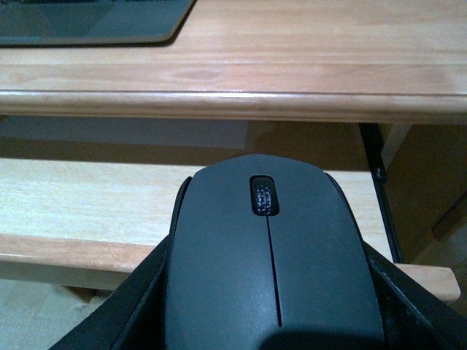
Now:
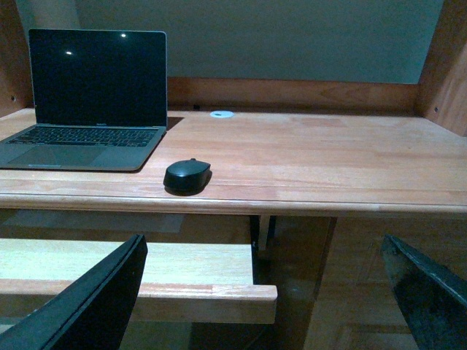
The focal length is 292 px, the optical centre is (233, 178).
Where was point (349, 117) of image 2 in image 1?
out of view
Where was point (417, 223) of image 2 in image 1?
out of view
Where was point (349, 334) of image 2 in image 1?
hidden
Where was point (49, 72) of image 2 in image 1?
out of view
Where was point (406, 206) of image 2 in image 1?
out of view
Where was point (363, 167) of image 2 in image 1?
out of view
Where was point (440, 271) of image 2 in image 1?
on the gripper
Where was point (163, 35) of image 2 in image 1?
out of view
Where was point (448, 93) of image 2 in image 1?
out of view
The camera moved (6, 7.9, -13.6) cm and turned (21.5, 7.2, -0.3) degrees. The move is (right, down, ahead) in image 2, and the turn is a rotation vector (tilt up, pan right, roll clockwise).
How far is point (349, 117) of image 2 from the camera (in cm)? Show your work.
Match in image 1: out of view, so can't triangulate
Depth by eye ≈ 76.2 cm
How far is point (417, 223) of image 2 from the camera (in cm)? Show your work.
Match in image 1: out of view, so can't triangulate
Depth by eye ≈ 41.6 cm
